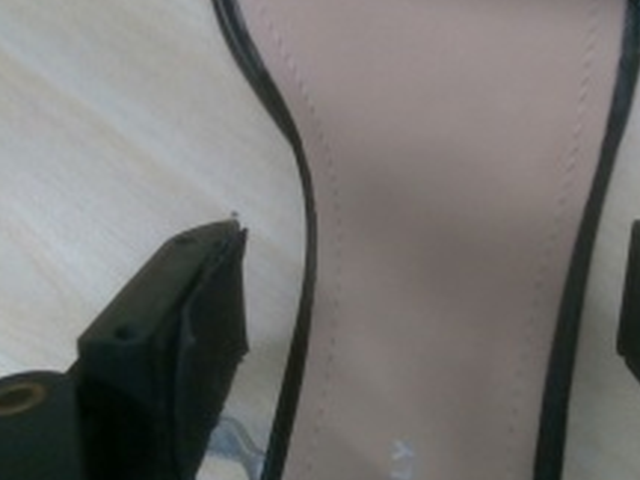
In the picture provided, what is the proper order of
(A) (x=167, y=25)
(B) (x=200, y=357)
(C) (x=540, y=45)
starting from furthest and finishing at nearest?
(A) (x=167, y=25) > (C) (x=540, y=45) > (B) (x=200, y=357)

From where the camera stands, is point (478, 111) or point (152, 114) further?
point (152, 114)

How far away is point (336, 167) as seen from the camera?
0.417 feet

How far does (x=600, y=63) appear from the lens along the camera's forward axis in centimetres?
11.1

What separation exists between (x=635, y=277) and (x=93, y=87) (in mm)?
124

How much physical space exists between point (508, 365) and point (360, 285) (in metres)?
0.032

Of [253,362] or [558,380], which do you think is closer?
[558,380]

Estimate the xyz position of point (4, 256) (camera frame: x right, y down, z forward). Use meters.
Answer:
(-0.079, 0.004, 0.170)

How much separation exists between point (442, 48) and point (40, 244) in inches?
4.35

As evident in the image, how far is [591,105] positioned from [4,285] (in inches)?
5.78

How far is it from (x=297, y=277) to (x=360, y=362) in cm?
3.2

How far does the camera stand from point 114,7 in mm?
148

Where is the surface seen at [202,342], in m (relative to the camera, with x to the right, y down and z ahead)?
(-0.015, 0.013, 0.086)

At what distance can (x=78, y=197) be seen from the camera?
0.162 m

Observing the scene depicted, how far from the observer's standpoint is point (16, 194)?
165 millimetres

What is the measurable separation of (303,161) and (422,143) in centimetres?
2.5

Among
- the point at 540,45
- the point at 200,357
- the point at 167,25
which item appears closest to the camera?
the point at 200,357

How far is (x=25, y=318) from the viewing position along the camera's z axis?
0.173 m

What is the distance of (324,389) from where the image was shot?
0.130 m

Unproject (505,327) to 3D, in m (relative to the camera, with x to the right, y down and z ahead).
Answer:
(0.035, 0.017, 0.120)

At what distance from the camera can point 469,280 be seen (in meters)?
0.121

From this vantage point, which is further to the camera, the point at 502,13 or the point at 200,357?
the point at 502,13

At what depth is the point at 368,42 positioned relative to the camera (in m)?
0.125
